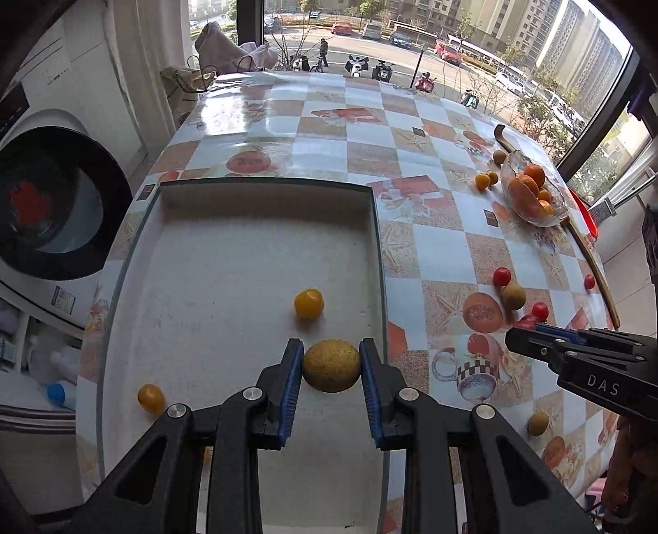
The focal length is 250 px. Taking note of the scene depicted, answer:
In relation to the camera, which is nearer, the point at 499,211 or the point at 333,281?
the point at 333,281

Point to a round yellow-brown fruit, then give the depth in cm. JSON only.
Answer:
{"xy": [331, 368], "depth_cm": 10.3}

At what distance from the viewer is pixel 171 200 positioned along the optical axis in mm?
213

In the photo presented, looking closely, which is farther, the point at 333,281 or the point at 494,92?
the point at 494,92

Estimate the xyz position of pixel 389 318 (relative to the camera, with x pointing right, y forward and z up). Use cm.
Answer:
(4.7, 20.3, -3.1)

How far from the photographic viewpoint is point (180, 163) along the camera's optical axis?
255 millimetres

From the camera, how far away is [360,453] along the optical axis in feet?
0.502

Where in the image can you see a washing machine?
(49, 206)

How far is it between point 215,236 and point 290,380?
0.175 metres

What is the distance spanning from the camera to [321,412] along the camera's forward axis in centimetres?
16.3

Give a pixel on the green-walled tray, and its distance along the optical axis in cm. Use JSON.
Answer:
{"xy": [263, 247], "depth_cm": 21.3}

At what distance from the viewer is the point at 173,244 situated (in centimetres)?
20.6

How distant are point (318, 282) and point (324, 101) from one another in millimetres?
327

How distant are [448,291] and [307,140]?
245 mm

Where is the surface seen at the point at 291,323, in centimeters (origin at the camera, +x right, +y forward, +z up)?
(-3.0, 18.8, -3.2)

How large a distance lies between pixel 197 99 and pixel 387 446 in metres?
1.119

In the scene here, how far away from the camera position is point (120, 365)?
0.148 metres

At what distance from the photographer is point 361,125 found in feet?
1.035

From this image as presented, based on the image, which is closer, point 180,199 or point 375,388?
point 375,388

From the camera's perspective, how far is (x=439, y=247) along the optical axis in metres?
0.239
